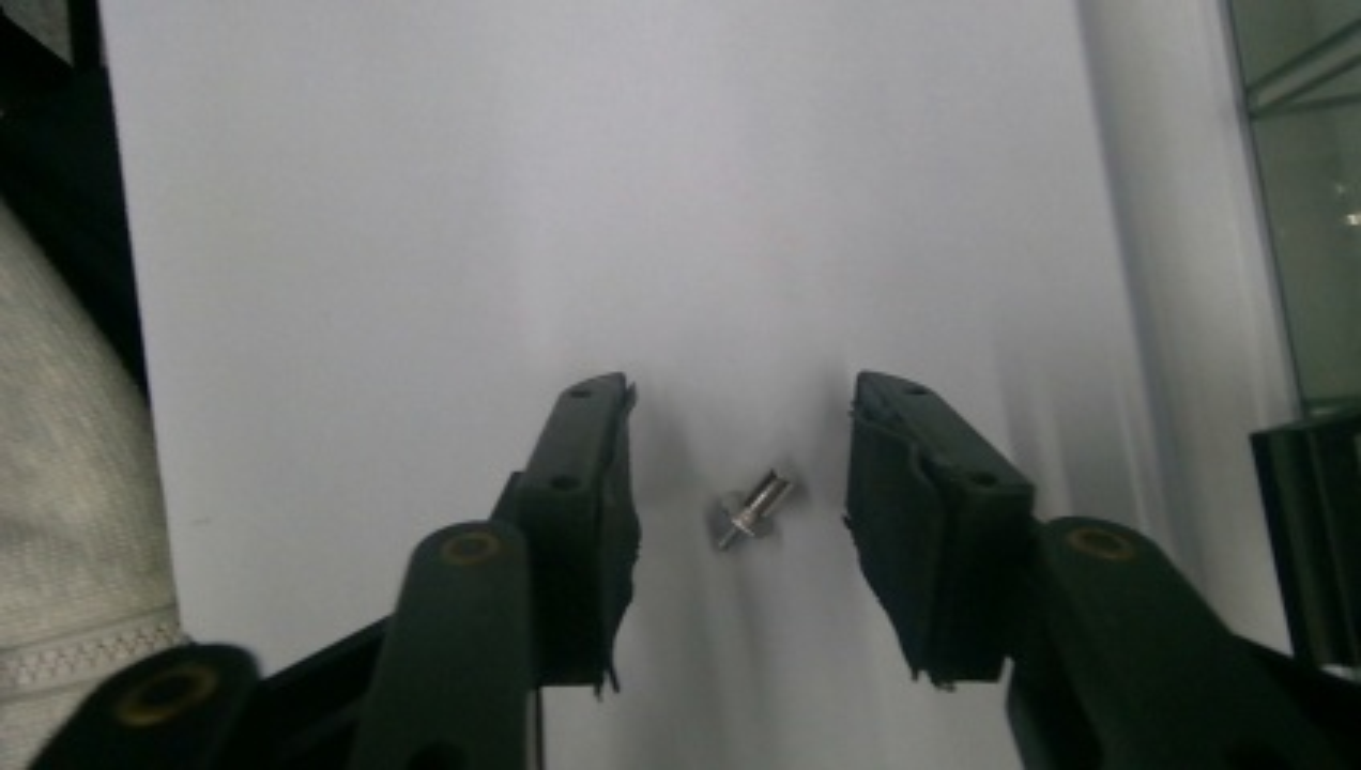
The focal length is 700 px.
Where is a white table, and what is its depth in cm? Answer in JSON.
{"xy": [483, 194], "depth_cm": 11.3}
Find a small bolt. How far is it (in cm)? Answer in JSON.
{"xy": [755, 508], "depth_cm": 10.3}
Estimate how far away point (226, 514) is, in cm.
11.5
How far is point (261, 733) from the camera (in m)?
0.052
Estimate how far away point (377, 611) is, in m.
0.113
